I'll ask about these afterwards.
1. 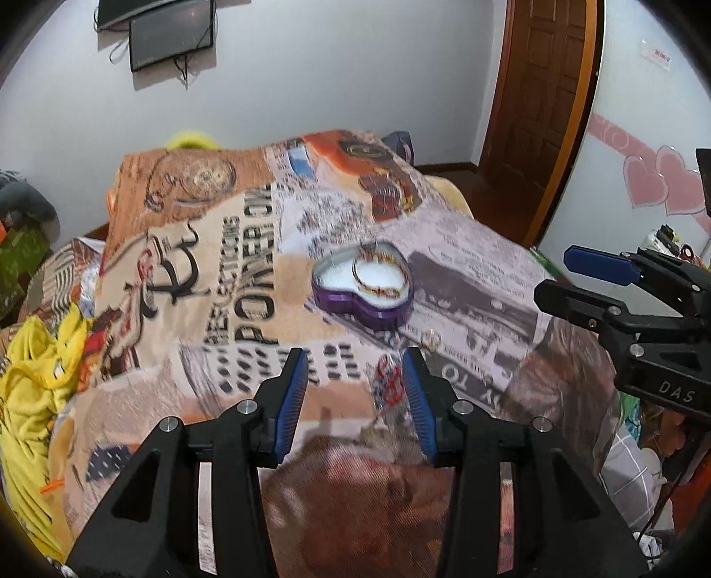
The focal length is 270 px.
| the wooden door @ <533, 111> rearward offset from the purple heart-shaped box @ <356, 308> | 101.3 cm |
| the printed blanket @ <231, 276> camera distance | 28.2 cm |
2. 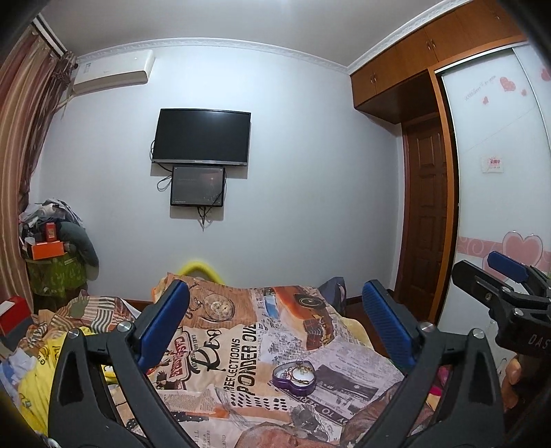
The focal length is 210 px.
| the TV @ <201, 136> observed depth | 138.8 cm |
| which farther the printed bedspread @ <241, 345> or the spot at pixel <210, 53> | The spot at pixel <210, 53> |
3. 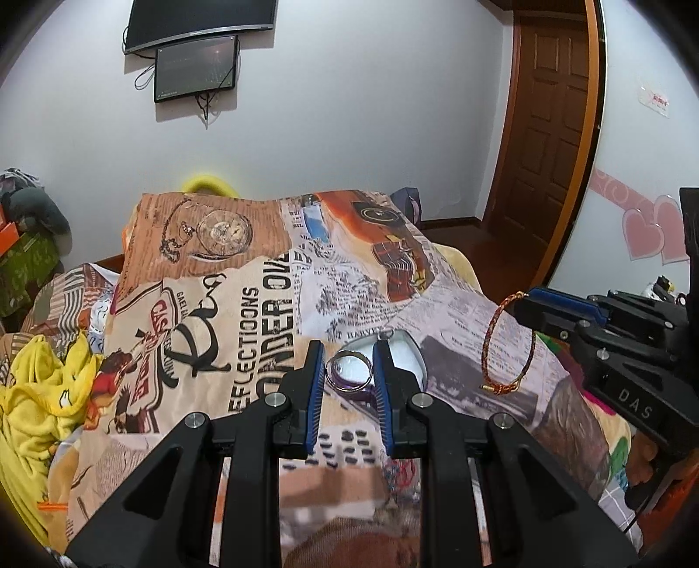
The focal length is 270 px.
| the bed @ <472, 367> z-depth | 28.5 cm |
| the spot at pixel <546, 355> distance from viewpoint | 30.1 cm |
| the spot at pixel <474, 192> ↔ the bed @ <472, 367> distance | 207.3 cm |
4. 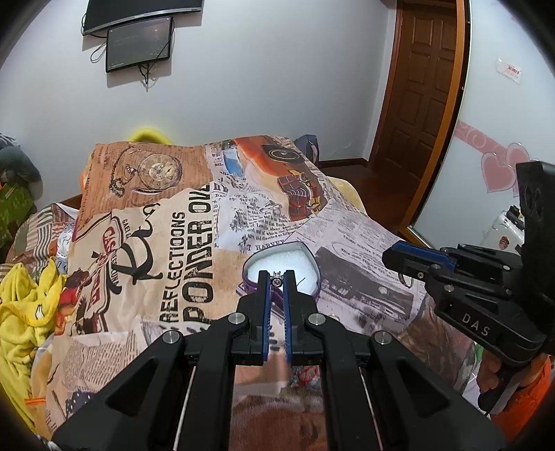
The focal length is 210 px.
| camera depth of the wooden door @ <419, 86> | 124.3 cm |
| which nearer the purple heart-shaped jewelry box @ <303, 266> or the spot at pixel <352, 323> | The spot at pixel <352, 323> |
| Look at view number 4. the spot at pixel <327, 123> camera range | 166.5 cm |
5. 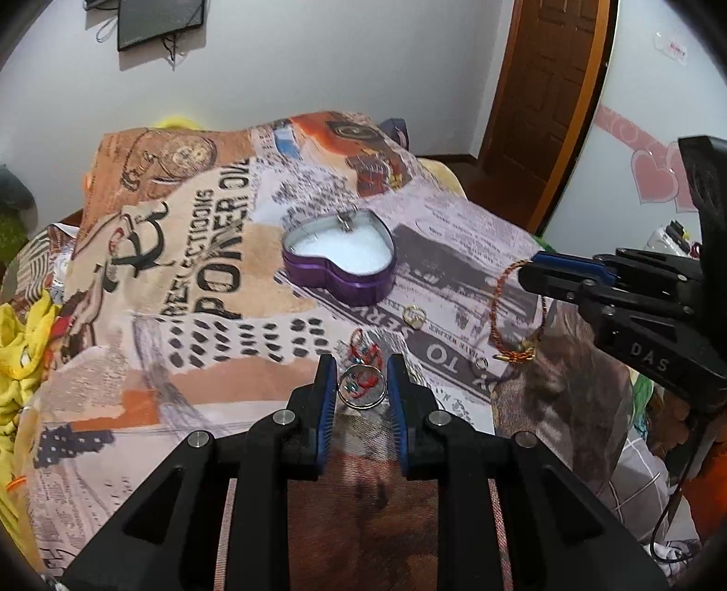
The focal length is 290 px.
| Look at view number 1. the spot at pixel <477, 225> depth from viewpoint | 39.3 cm |
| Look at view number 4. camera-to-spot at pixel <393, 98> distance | 153.0 cm |
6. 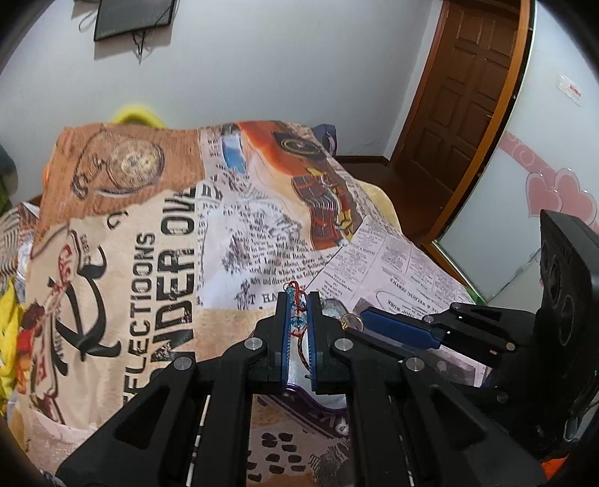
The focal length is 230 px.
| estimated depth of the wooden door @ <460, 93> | 114.1 cm |
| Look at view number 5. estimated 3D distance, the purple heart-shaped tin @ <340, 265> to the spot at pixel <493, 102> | 214.2 cm |
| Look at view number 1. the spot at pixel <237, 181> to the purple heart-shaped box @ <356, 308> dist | 43.7 cm |
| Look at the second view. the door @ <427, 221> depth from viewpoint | 168.8 cm |
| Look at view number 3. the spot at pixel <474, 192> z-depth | 196.7 cm |
